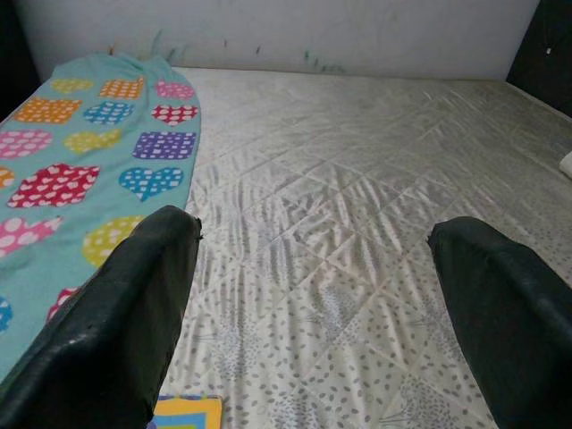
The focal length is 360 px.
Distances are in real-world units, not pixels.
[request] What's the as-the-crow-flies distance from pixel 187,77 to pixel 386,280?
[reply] 93.6 centimeters
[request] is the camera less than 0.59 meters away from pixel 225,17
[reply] no
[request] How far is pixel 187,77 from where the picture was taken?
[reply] 115.5 centimeters
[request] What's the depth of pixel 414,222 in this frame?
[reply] 65.5 centimeters
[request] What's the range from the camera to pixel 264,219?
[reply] 63.2 centimeters
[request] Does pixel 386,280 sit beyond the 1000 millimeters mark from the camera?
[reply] no
